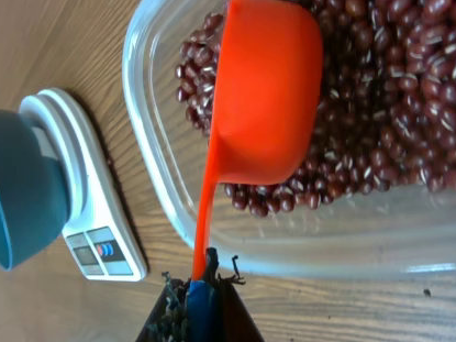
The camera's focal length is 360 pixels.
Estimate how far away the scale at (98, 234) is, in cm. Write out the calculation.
True size ≈ 21.5 cm
Opposite edges: (42, 90), (116, 281)
Size in the image = √((116 - 42)² + (281 - 90)²) = 205 px
Distance from the camera = focal length × true size / size in the image = 360 × 21.5 / 205 = 37.8 cm
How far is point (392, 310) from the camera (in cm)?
17.8
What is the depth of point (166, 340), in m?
0.062
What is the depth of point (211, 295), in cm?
7.9
